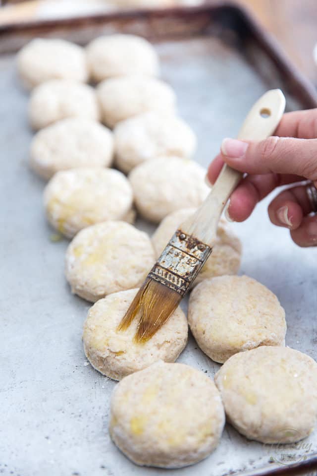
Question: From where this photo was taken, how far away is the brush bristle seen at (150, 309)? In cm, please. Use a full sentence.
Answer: The brush bristle seen at (150, 309) is at a depth of 40.3 cm.

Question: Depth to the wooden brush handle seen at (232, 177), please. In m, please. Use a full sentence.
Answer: Measured from the camera, the wooden brush handle seen at (232, 177) is 0.435 m away.

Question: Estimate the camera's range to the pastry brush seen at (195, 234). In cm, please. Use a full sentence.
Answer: The estimated depth of the pastry brush seen at (195, 234) from the camera is 41.7 cm.

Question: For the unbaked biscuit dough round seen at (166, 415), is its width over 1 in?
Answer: Yep

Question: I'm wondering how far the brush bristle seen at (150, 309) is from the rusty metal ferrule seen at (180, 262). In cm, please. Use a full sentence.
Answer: The 3D distance between the rusty metal ferrule seen at (180, 262) and the brush bristle seen at (150, 309) comes to 3.0 cm.

